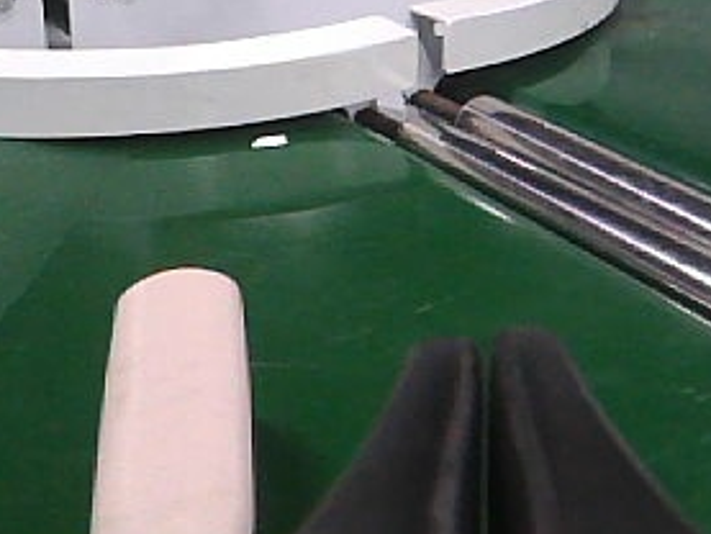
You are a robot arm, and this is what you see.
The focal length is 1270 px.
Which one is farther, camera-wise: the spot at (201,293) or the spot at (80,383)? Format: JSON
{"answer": "spot at (80,383)"}

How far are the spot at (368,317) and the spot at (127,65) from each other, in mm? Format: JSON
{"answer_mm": 218}

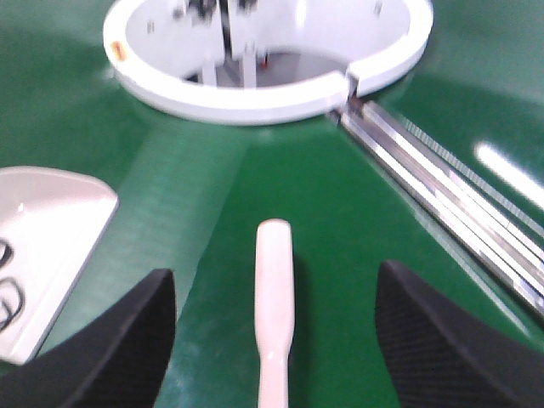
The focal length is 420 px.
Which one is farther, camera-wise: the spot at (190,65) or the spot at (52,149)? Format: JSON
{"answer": "spot at (190,65)"}

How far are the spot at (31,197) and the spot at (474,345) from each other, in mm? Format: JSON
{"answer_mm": 608}

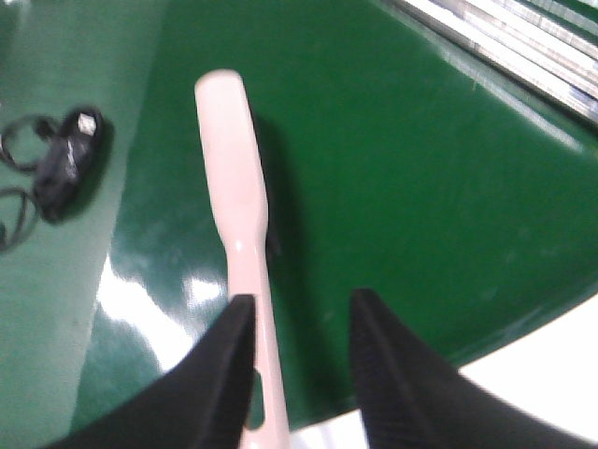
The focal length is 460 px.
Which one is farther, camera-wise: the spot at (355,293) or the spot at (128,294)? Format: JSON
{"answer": "spot at (128,294)"}

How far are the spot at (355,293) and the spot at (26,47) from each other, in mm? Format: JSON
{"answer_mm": 473}

